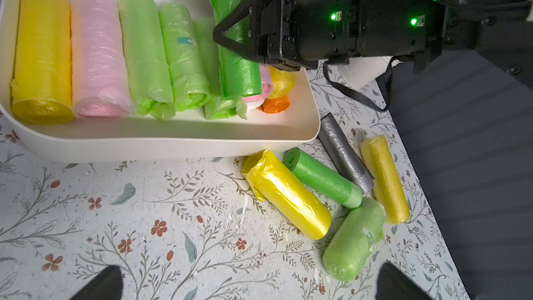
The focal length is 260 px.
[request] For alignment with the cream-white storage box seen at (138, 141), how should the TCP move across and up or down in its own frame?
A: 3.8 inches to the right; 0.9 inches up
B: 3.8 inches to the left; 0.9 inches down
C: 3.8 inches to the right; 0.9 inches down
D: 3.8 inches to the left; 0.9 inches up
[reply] B
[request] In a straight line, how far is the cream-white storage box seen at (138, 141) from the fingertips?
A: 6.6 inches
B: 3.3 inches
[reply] A
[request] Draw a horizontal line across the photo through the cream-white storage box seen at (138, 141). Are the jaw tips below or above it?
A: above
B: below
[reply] B
